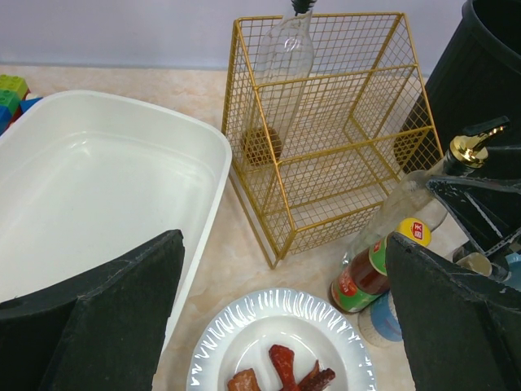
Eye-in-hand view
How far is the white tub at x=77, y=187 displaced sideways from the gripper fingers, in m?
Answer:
left 0.287
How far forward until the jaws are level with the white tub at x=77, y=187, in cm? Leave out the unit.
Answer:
24.4
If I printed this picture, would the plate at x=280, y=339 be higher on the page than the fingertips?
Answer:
no
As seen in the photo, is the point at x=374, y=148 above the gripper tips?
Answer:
yes
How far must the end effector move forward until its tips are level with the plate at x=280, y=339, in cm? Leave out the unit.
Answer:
6.2
